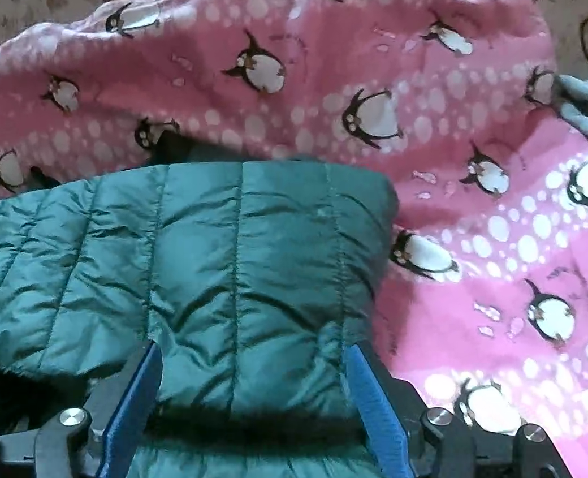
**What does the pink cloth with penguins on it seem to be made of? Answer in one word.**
Fabric

**Report the depth value at the jacket at [155, 264].**
17.3 cm from the camera.

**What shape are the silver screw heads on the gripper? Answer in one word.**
Round

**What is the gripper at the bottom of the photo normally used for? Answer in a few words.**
Grasping and holding objects

**Pixel [276, 236] or pixel [56, 129], which one's closer?**
Should be pixel [276, 236].

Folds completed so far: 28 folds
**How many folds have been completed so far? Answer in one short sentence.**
28 folds have been completed so far.

**How far does the camera sit from the pink sheet at [500, 253]?**
Close to 26.3 cm.

**From where the camera is, is pixel [311, 460] the more distant one compared to pixel [237, 123]?**
No

